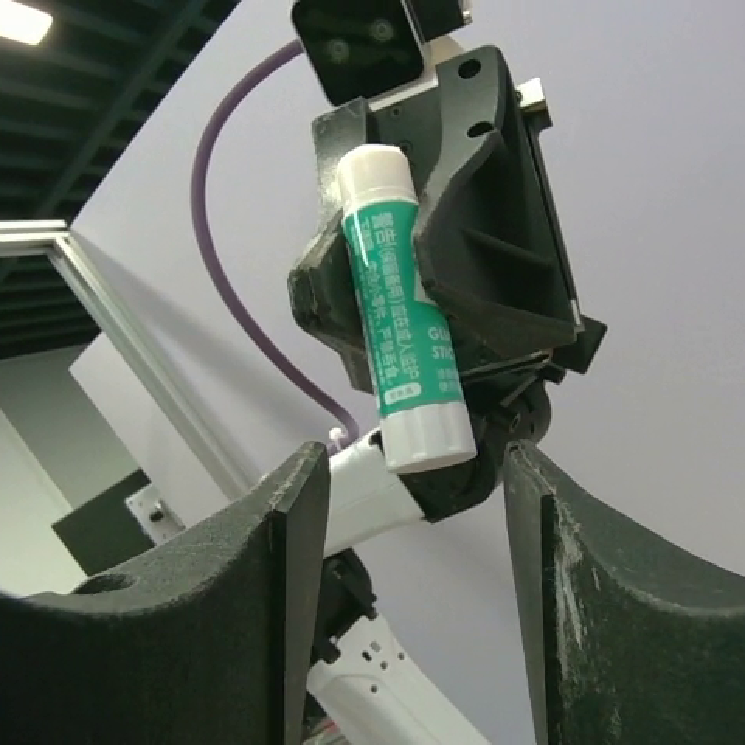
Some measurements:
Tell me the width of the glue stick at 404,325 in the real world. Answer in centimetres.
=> Roughly 1.6 cm.
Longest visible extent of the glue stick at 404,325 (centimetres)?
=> Roughly 7.7 cm.
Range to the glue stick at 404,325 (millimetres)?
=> Roughly 149 mm.
